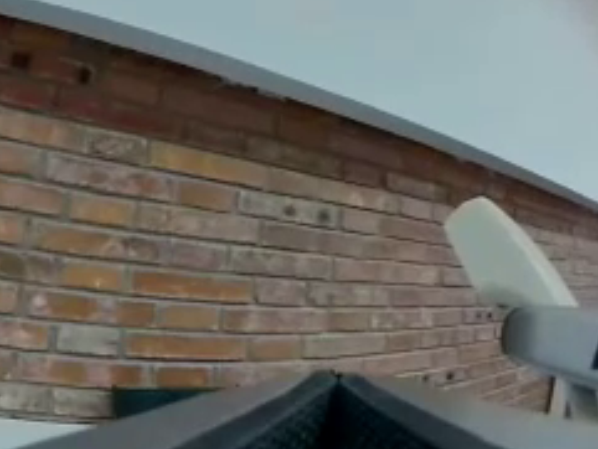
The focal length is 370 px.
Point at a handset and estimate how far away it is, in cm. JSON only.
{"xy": [502, 259], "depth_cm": 16.8}
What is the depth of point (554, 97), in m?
1.237
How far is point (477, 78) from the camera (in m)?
0.980
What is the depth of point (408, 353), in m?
0.962
